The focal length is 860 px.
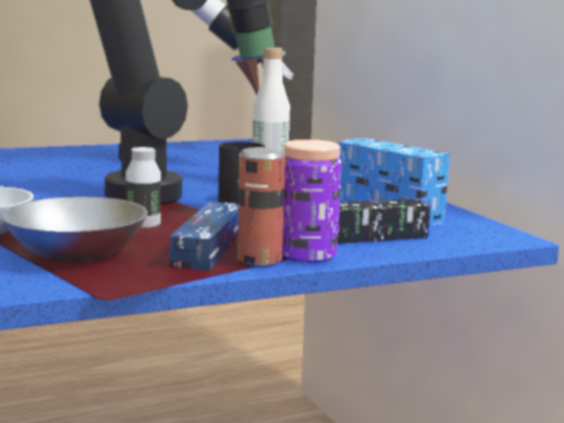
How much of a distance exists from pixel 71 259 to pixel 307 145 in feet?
0.99

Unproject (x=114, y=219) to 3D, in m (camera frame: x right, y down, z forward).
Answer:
(-0.212, 0.010, 1.091)

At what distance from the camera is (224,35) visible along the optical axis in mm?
1636

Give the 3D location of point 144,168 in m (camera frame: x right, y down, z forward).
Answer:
(-0.184, -0.057, 1.151)

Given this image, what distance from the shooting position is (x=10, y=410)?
2013mm

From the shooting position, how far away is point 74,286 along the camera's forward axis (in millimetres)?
927

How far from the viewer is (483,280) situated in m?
1.46

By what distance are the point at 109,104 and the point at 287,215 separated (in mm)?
407

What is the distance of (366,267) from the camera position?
3.405 feet

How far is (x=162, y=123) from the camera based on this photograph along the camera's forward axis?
1272 mm

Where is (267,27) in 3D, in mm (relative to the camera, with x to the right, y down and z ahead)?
(-25, -312, 1458)

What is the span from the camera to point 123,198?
128.0cm

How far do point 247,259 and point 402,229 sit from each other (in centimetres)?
24.3

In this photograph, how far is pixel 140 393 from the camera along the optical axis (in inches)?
83.50

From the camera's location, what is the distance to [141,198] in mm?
1155
